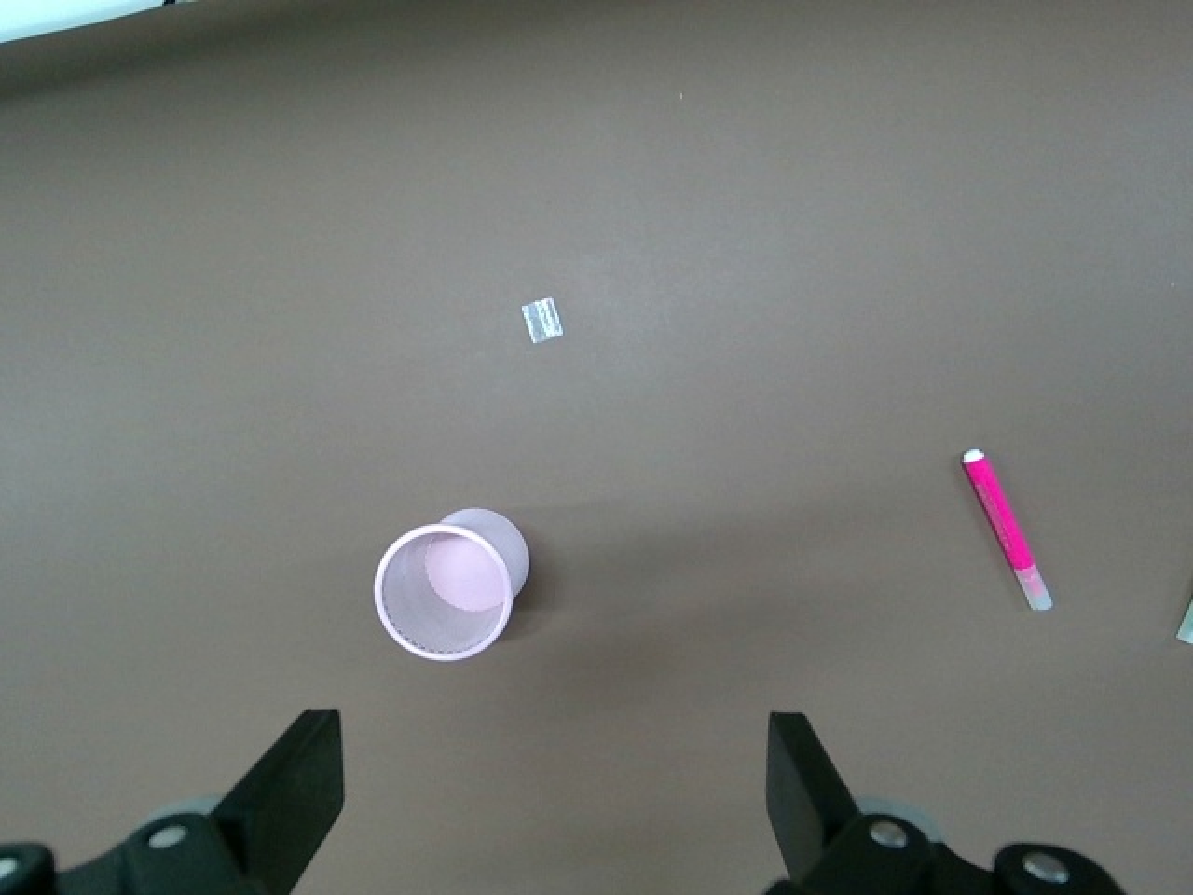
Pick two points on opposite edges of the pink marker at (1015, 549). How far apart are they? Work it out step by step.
Real size ≈ 13.5 cm
Edges: (971, 452), (1043, 609)
Apparent size = √((1043 − 971)² + (609 − 452)²) = 173 px
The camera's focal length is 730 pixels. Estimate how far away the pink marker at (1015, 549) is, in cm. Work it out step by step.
Depth = focal length × real size ÷ apparent size = 730 × 13.5 ÷ 173 = 57.0 cm
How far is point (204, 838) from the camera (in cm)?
10.4
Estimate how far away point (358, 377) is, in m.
0.55
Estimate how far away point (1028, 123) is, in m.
0.52
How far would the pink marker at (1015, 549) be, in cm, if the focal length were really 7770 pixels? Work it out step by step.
Depth = focal length × real size ÷ apparent size = 7770 × 13.5 ÷ 173 = 606.3 cm
